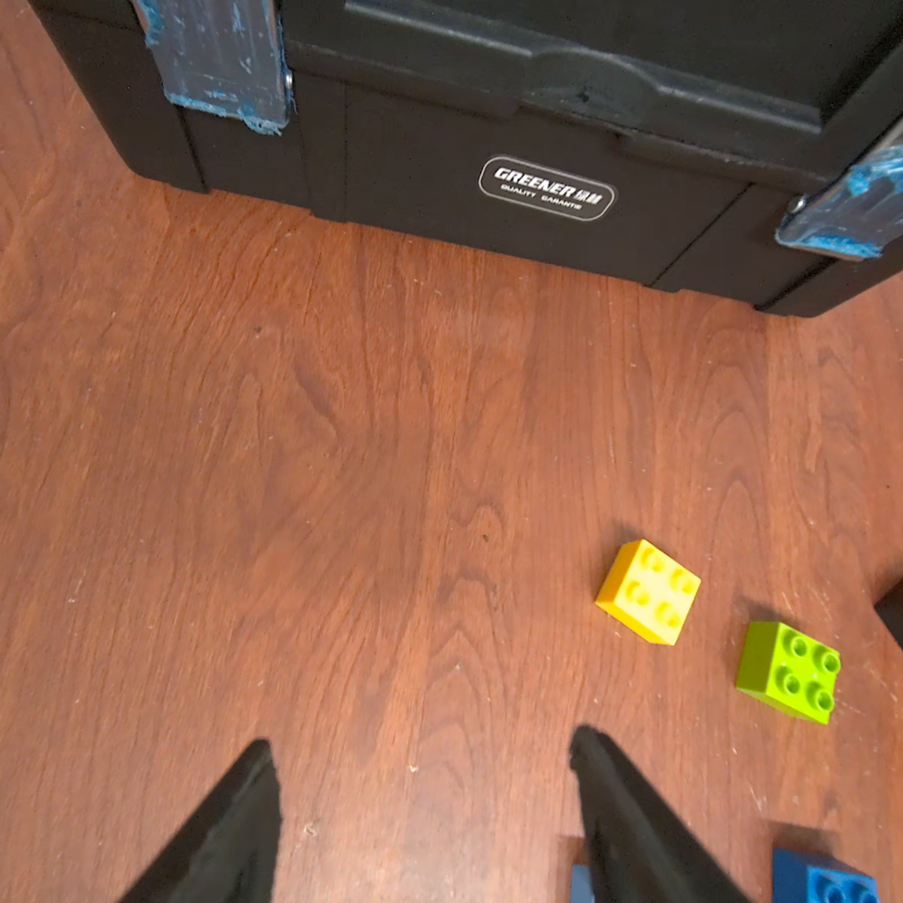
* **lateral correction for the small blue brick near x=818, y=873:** Right
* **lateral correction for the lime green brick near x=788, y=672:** Right
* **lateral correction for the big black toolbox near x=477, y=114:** Right
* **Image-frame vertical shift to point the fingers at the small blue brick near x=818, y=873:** Down
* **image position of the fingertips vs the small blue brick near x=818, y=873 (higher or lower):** Higher
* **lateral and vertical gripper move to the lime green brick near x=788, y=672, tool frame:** Right: 155 mm and down: 92 mm
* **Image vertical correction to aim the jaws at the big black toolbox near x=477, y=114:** Up
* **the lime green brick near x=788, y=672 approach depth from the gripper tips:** 97 mm
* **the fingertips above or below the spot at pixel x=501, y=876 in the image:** Above
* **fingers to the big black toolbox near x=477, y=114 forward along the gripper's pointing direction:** 158 mm
